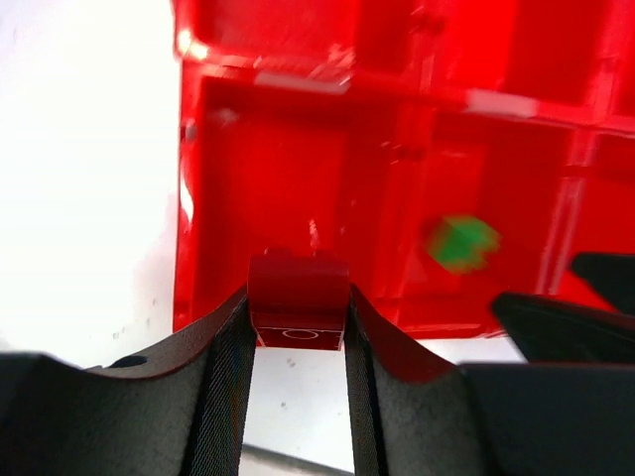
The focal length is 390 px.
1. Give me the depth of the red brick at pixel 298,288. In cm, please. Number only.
12.7
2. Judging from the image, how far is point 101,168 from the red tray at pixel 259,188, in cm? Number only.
9.9
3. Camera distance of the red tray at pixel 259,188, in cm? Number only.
26.8
